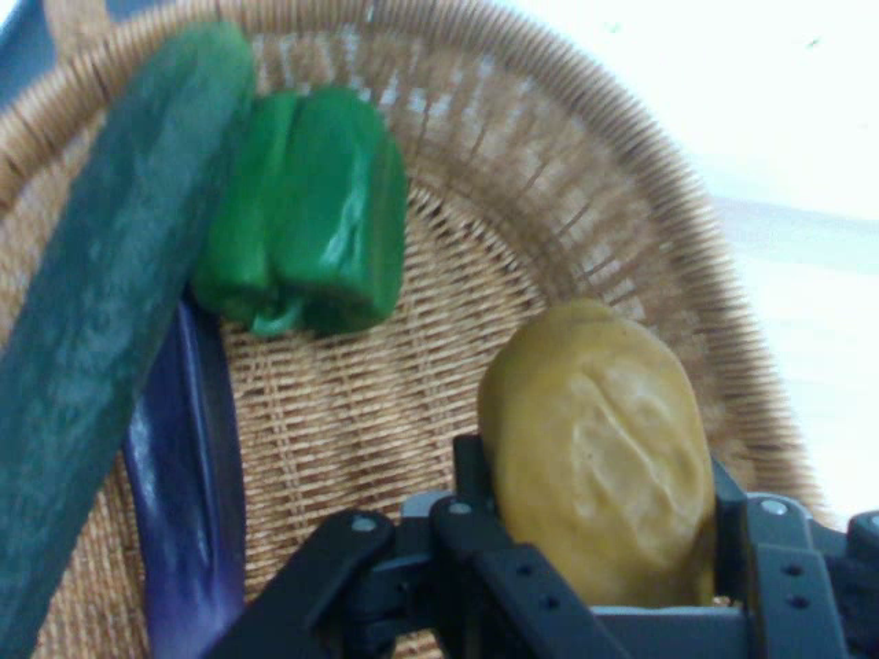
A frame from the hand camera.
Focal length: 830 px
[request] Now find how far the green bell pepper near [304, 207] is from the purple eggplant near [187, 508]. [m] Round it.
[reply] It's about 0.11 m.
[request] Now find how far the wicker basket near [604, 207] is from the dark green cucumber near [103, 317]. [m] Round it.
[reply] It's about 0.17 m.
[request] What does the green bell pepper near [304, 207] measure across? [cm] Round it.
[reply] About 7 cm.
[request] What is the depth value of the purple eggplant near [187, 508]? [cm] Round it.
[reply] Depth: 28 cm.
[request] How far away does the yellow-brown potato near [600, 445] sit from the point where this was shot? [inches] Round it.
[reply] That's 6 in.
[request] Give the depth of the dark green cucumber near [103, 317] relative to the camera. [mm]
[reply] That's 235 mm.
